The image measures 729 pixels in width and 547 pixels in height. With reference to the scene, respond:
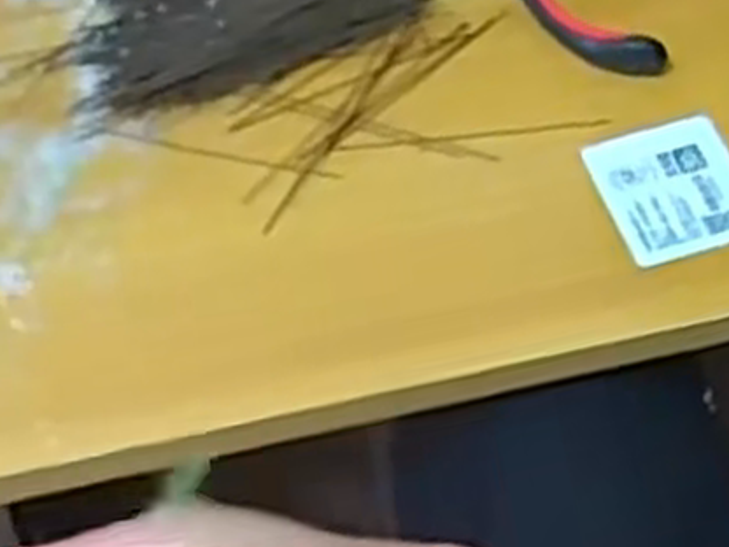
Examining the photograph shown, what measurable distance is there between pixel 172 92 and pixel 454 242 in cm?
13.0

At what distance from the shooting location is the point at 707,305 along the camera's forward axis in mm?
439

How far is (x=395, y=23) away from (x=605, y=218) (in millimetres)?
126

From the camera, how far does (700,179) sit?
1.544 feet

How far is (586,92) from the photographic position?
0.502 meters

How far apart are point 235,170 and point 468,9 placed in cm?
11.5

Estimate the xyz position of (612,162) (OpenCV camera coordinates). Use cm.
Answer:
(8.8, -4.0, 47.9)

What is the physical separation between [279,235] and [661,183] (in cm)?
13.5

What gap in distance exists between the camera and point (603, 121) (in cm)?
49.3

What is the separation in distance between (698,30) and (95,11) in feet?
0.785

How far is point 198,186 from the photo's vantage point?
0.494 metres

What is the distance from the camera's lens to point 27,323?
467 millimetres

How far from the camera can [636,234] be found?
1.509 feet

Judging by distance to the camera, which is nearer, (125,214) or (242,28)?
(125,214)

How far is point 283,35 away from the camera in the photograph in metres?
0.539

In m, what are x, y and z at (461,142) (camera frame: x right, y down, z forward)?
(0.035, -0.047, 0.495)

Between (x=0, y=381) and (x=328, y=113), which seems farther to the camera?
(x=328, y=113)

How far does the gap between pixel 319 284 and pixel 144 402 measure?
2.76 inches

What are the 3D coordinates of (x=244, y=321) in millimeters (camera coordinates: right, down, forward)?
(-40, 16, 465)

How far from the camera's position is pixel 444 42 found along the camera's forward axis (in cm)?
52.6
